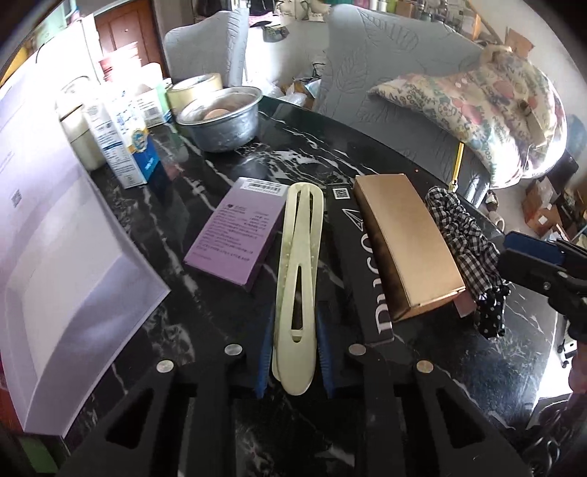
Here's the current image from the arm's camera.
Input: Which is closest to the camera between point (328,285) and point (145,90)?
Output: Point (328,285).
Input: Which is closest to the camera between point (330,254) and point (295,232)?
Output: Point (295,232).
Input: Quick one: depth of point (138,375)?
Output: Around 11.4 cm.
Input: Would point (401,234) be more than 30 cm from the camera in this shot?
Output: Nope.
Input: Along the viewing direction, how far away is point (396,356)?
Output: Around 12.4 cm.
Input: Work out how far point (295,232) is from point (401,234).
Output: Around 6.5 cm.
